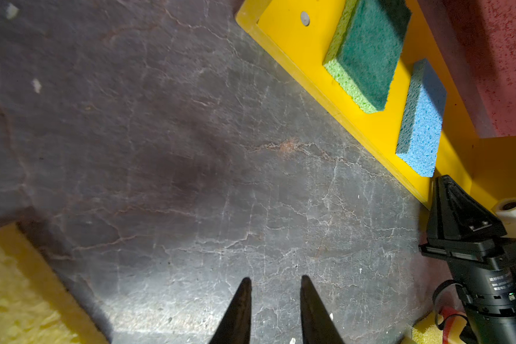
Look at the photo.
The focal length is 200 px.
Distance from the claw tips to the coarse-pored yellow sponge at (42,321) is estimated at 100 millimeters.
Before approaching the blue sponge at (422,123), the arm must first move 179 millimeters to the right and 32 millimeters up.
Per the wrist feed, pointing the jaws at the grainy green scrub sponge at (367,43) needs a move up.
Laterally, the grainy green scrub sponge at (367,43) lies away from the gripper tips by 80 millimeters to the right.
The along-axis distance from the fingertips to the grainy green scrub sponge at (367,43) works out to 136 millimeters.
